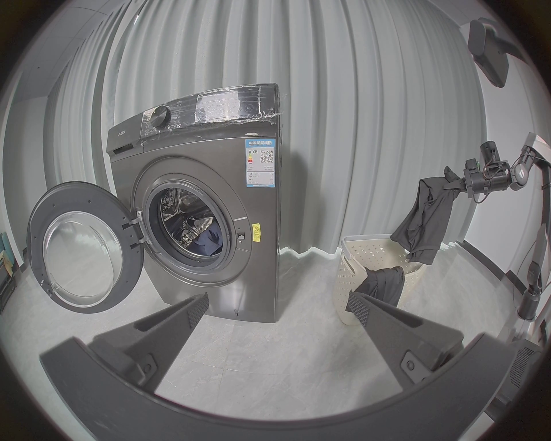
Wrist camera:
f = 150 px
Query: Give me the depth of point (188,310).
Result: 7.1 cm
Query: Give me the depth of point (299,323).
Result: 60.2 cm
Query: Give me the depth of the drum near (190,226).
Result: 76.7 cm
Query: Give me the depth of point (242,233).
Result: 40.6 cm
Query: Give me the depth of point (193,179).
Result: 35.7 cm
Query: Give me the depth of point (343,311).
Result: 56.7 cm
